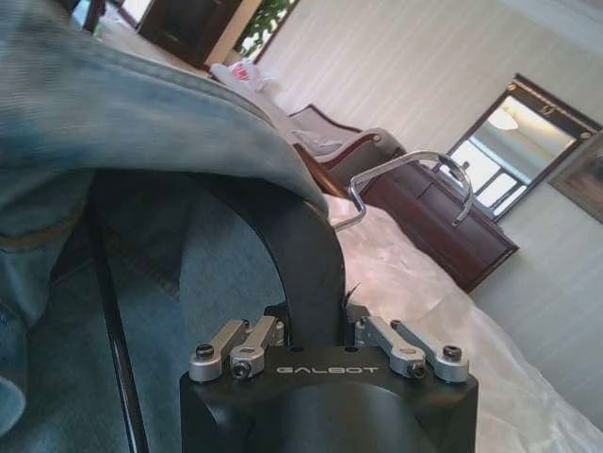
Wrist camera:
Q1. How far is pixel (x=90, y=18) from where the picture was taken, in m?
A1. 2.63

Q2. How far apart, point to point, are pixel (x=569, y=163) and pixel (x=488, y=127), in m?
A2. 0.65

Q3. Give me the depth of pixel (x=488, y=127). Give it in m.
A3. 3.05

